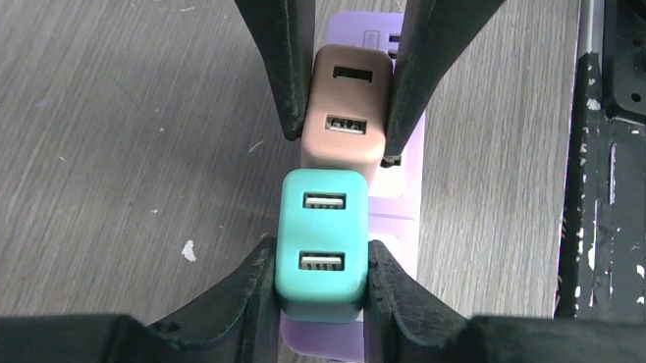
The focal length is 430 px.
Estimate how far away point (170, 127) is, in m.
0.23
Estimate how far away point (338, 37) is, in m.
0.19
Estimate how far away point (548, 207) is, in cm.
23.8
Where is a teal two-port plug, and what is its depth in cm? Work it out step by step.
Pixel: (321, 267)
Opposite edges: (319, 321), (324, 170)
Size in the image = sqrt((324 - 319)^2 + (321 - 170)^2) = 151 px
True size: about 4.4 cm
Depth = focal length * true size / size in the image = 430 * 4.4 / 151 = 12.5 cm
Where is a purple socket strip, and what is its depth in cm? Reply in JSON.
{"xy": [367, 29], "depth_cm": 19.6}
